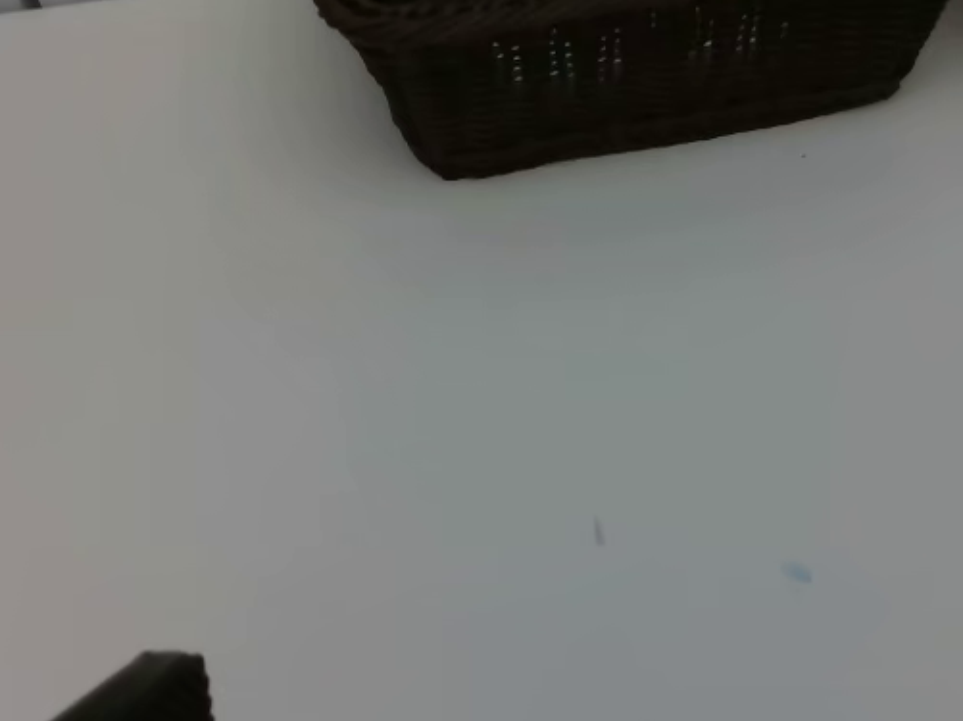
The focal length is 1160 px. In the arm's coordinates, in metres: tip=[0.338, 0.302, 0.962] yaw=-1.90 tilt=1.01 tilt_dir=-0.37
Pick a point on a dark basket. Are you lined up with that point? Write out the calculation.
Dark basket: at (664, 45)
Going straight down, the gripper lands: below the picture
Error right in the picture ~ 0.049 m
Error up in the picture ~ 0.356 m
Picture right, in the arm's axes = (cos(yaw), sin(yaw)) = (cos(-1.90), sin(-1.90)) = (-0.323, -0.946)
Picture up, in the arm's axes = (-sin(yaw), cos(yaw)) = (0.946, -0.323)
Move = error right * picture right + error up * picture up = 0.049 * (-0.323, -0.946) + 0.356 * (0.946, -0.323) = (0.321, -0.161) m
Target = tip + move = (0.338, 0.302) + (0.321, -0.161) = (0.659, 0.141) m
Length of the move = sqrt(0.321**2 + (-0.161)**2) = 0.359 m
Lined up (within 0.02 m)? 0.359 >= 0.02, so no
